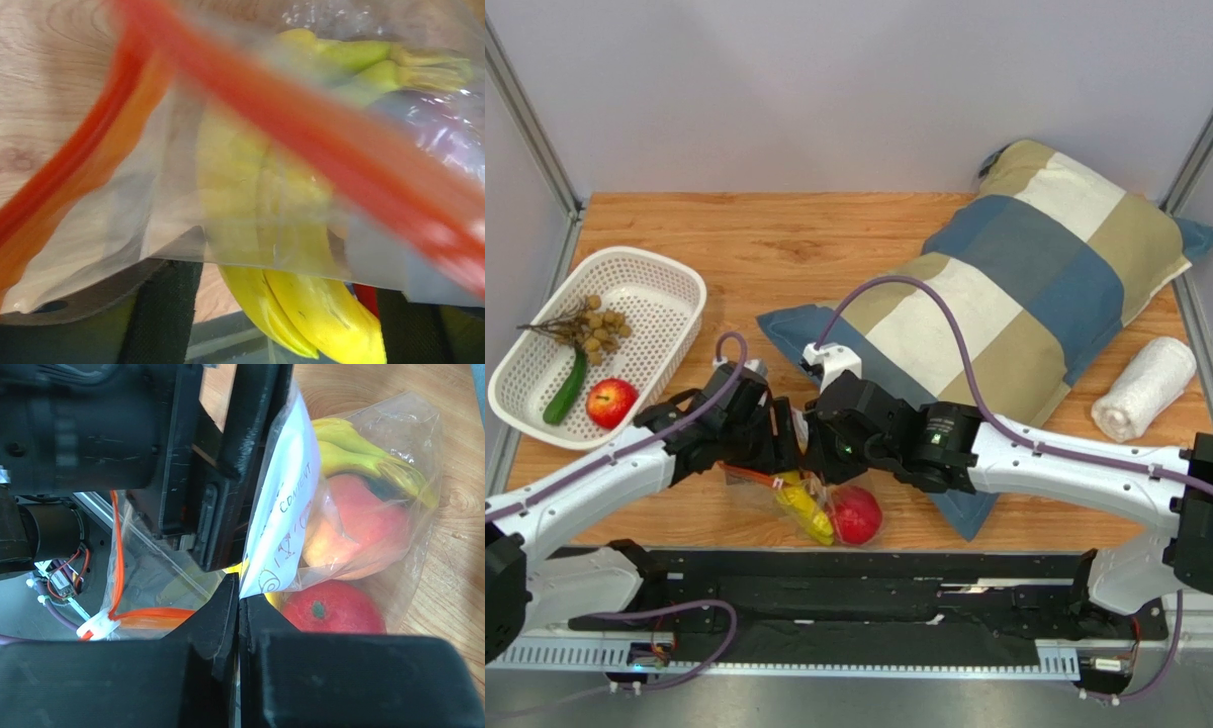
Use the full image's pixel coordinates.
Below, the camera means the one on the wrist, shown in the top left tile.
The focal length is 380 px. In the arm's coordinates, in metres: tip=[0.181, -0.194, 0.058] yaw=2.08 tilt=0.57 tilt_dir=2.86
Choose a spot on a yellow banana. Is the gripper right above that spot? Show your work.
Yellow banana: at (322, 312)
Going straight down, the gripper lands at: (242, 180)
Offset right in the image ≈ 0.007 m
Offset up in the image ≈ -0.026 m
Image right, in the arm's axes = (cos(yaw), sin(yaw)) = (cos(2.08), sin(2.08)) = (-0.487, 0.873)
Image up, in the arm's axes = (-sin(yaw), cos(yaw)) = (-0.873, -0.487)
Move = offset right × image right + offset up × image up = 0.007 × (-0.487, 0.873) + (-0.026) × (-0.873, -0.487) = (0.019, 0.019) m
Goal = tip + move = (0.181, -0.194) + (0.019, 0.019) = (0.200, -0.175) m
Distance to move = √(0.019² + 0.019²) = 0.027 m
Lined up (within 0.02 m)? 0.027 ≥ 0.02, so no
